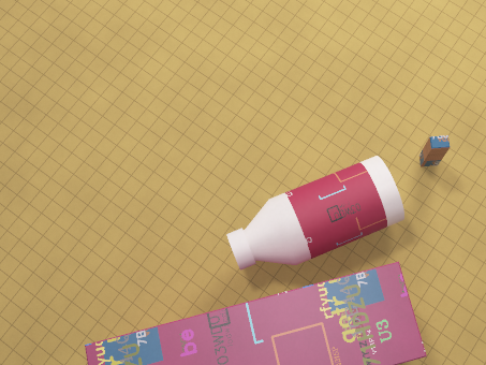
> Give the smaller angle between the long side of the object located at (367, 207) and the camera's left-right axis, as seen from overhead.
21 degrees.
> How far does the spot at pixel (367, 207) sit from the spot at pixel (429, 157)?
7.5 cm.
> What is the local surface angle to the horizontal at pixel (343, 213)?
19 degrees.
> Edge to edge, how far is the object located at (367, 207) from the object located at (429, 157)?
3.8 cm.
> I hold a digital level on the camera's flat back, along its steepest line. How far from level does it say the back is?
14 degrees.
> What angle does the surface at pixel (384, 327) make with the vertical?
90 degrees.
